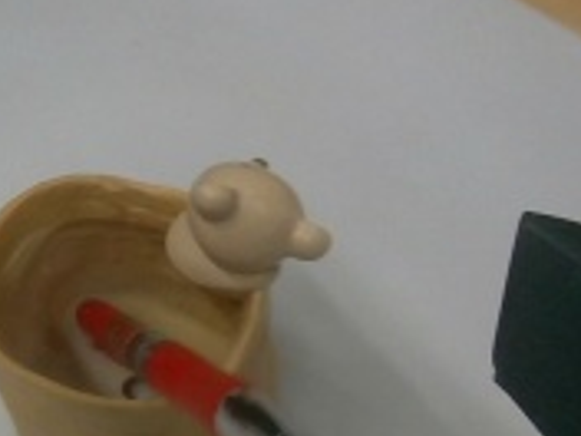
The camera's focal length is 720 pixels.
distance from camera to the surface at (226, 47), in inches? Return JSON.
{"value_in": 13.9}
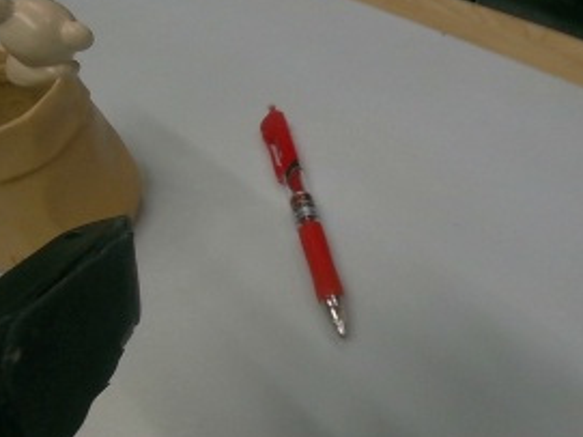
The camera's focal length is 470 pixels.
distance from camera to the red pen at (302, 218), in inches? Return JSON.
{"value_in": 8.6}
